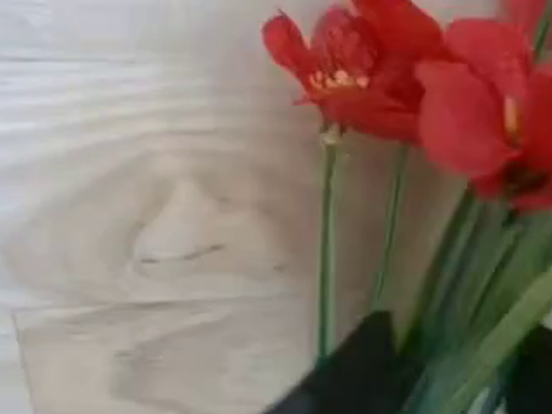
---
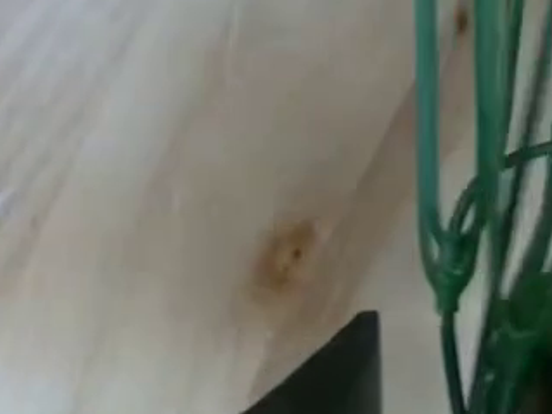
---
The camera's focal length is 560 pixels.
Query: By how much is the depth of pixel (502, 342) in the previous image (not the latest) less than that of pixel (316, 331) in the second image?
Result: 2.4 centimetres
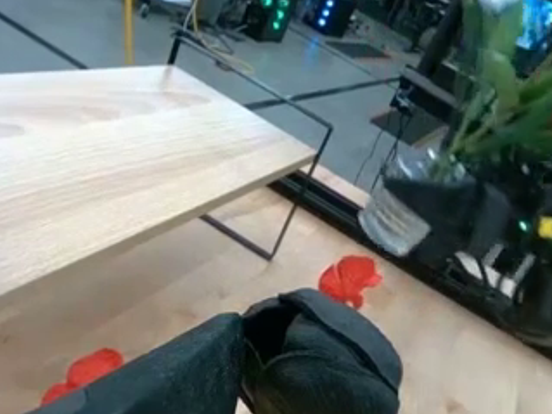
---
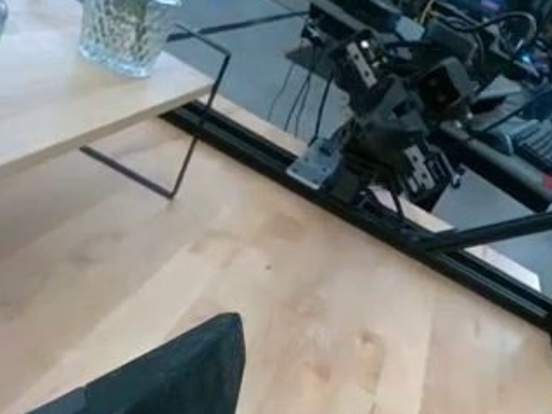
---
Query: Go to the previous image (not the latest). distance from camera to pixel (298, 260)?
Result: approx. 69.6 centimetres
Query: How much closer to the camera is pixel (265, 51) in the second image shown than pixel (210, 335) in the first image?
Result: 2.1 centimetres
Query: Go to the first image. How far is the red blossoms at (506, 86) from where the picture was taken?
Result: approx. 7.4 centimetres
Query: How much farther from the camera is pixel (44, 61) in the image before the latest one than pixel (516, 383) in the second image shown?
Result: 295.8 centimetres
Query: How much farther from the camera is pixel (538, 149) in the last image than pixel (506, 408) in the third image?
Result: 64.9 centimetres
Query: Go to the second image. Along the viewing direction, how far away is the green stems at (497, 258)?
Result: approx. 10.3 centimetres
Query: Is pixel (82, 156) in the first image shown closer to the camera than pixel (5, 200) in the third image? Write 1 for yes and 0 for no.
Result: 1
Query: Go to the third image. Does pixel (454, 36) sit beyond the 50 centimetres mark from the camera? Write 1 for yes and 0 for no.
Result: 1
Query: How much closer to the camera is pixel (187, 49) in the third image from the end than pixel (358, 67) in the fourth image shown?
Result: 48.3 centimetres
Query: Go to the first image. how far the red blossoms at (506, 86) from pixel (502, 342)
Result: approx. 4.4 centimetres
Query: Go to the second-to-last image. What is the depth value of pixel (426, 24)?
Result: approx. 470.4 centimetres
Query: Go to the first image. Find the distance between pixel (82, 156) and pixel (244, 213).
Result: approx. 3.1 centimetres
